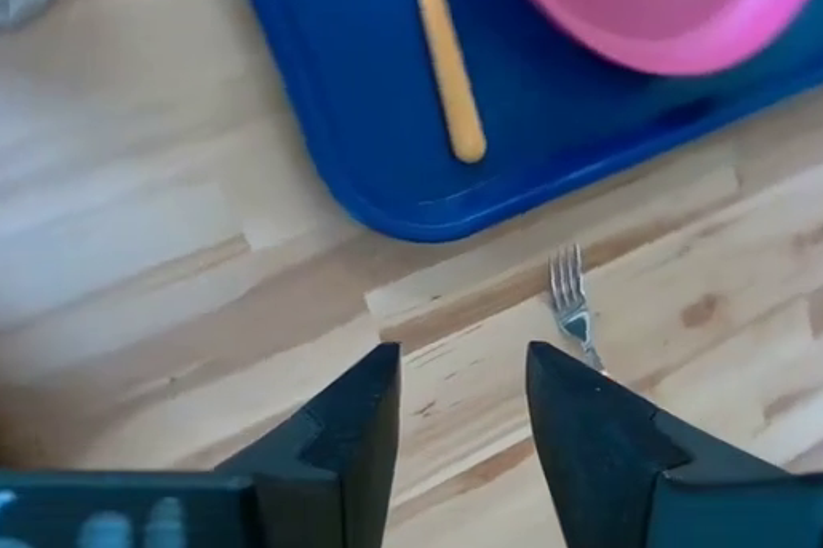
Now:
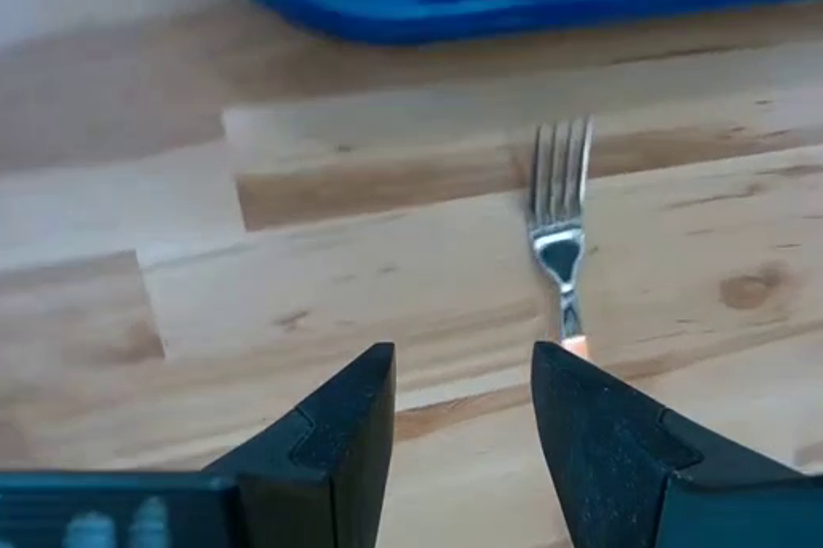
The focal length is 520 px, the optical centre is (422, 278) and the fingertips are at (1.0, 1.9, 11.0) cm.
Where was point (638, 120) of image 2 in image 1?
[602, 231]
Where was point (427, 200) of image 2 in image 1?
[491, 314]
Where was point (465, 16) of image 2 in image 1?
[495, 213]
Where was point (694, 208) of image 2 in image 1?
[650, 272]
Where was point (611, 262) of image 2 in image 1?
[610, 320]
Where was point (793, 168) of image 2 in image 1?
[703, 231]
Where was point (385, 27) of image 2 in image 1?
[447, 231]
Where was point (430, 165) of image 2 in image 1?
[489, 292]
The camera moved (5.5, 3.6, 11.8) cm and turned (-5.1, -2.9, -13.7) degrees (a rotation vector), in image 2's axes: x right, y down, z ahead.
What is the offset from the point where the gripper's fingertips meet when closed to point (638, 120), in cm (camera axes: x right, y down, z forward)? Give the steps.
Match in image 1: (602, 231)
Lens distortion: small
Without the rotation = (602, 231) rotated by (5.1, 2.9, 13.7) degrees = (645, 232)
Shift in y = 232 − 120 = 112 px
Pixels from centre = 232 − 278 = -46 px
Depth = (focal length × move down − pixels from centre × move ahead) ÷ shift = (520 × 3.6 − (-46) × 11.8) ÷ 112 = (1872 − (-542.8)) ÷ 112 = 2414.8 ÷ 112 = 21.6 cm
Right of the camera = (x − centre x) × depth ÷ focal length = (638 − 422) × 21.6 ÷ 520 = 9.0 cm
Down from the camera = (y − centre y) × depth ÷ focal length = (120 − 278) × 21.6 ÷ 520 = -6.6 cm
Offset = (right, down, depth) − fingertips = (9.0, -6.6, 21.6) − (1.0, 1.9, 11.0) = (8.0, -8.5, 10.6) cm
Would closing now pinch that exact spot? no
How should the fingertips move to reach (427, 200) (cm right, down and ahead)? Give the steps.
Match in image 1: (491, 314)
Lens distortion: small
Without the rotation = (491, 314) rotated by (5.1, 2.9, 13.7) degrees = (512, 287)
Shift in y = 287 − 200 = 87 px
Pixels from centre = 287 − 278 = 9 px
Depth = (focal length × move down − pixels from centre × move ahead) ÷ shift = (520 × 3.6 − 9 × 11.8) ÷ 87 = (1872 − 106.2) ÷ 87 = 1765.8 ÷ 87 = 20.3 cm
Right of the camera = (x − centre x) × depth ÷ focal length = (427 − 422) × 20.3 ÷ 520 = 0.2 cm
Down from the camera = (y − centre y) × depth ÷ focal length = (200 − 278) × 20.3 ÷ 520 = -3.0 cm
Offset = (right, down, depth) − fingertips = (0.2, -3.0, 20.3) − (1.0, 1.9, 11.0) = (-0.8, -4.9, 9.3) cm
Would closing now pinch that exact spot? no
